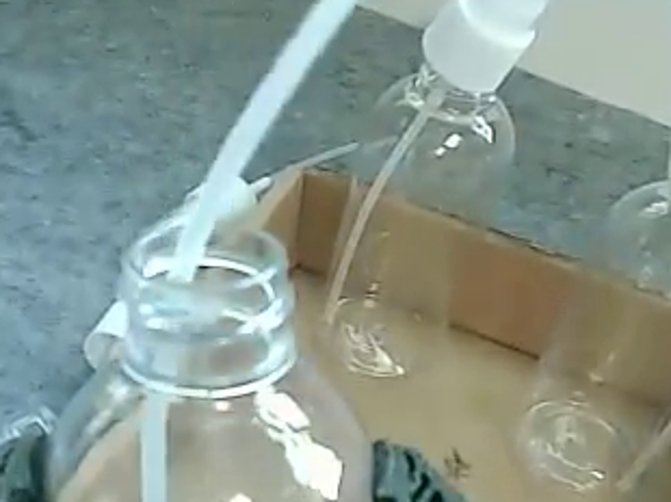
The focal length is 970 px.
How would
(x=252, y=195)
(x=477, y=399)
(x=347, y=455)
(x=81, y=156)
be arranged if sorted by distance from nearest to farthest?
(x=347, y=455) < (x=477, y=399) < (x=252, y=195) < (x=81, y=156)

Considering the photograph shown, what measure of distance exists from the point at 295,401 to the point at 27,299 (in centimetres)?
21.4

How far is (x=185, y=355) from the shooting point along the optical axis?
111 mm

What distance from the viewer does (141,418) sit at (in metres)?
0.111

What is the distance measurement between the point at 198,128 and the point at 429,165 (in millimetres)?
160

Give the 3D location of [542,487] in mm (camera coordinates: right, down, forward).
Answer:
(60, 69, 289)

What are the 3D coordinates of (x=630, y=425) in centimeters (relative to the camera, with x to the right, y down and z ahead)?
(8.4, 5.0, 28.8)

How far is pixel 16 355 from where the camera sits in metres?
0.290

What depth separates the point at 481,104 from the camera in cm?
25.3

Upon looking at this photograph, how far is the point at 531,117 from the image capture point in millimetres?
447

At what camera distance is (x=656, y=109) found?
46.0cm

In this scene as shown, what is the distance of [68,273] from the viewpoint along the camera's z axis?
1.050 feet

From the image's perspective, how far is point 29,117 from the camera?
38.1 cm

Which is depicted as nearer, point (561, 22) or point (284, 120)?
point (284, 120)

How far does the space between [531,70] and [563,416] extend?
220 millimetres

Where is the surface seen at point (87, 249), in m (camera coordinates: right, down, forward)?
(-0.085, 0.000, 0.330)

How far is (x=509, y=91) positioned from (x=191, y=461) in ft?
1.232

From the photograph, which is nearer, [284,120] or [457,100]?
[457,100]

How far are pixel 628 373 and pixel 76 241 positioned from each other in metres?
0.183

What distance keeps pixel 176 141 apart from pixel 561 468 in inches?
7.59

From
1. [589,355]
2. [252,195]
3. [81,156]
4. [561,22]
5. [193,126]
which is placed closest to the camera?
[589,355]

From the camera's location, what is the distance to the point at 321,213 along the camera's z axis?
32.4 centimetres

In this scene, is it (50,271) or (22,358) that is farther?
(50,271)
